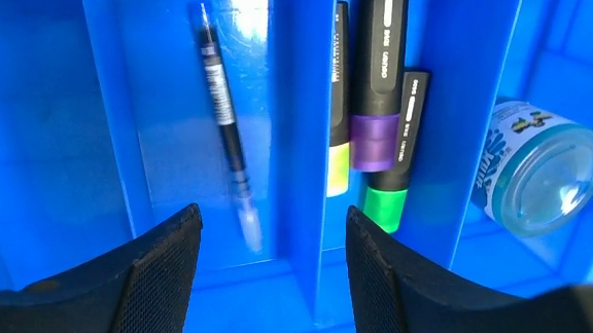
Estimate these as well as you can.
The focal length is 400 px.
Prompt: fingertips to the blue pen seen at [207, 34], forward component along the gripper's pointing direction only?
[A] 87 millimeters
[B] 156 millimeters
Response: [A]

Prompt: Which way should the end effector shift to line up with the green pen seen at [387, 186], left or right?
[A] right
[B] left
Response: [A]

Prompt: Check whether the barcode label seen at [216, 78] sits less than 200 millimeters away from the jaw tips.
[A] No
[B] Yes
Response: [B]

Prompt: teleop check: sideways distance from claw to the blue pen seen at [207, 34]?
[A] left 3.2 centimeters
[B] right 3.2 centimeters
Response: [A]

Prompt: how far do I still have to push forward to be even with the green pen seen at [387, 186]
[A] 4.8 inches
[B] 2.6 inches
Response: [B]

